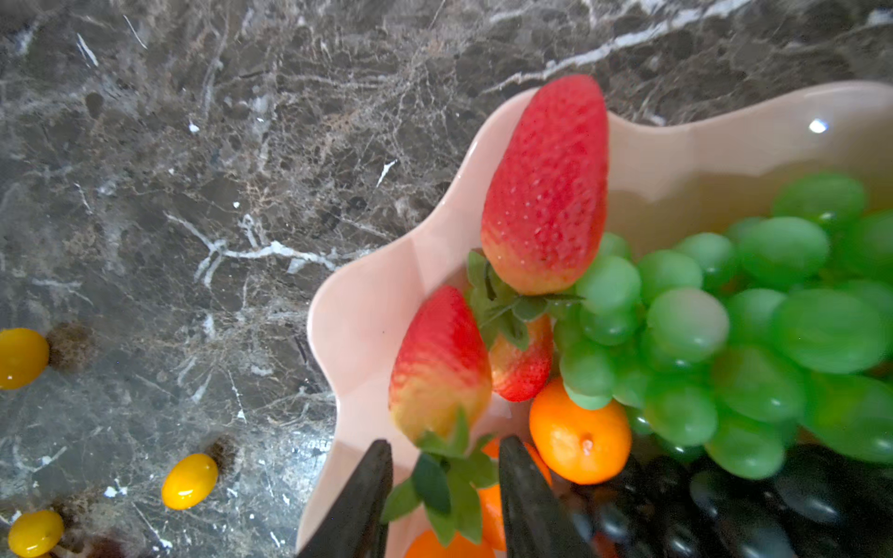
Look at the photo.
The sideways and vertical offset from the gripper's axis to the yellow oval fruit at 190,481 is 0.16 meters left and 0.10 meters down.
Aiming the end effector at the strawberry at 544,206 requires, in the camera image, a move up.
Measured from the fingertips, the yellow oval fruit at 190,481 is 0.20 meters away.
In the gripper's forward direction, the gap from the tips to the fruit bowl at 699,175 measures 0.05 meters.
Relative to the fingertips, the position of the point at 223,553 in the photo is lower.
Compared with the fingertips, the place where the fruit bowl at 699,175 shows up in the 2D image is higher.
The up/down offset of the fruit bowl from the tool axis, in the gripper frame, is 0.07 meters up.
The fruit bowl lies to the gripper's right.
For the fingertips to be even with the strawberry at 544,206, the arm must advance 0.02 meters.
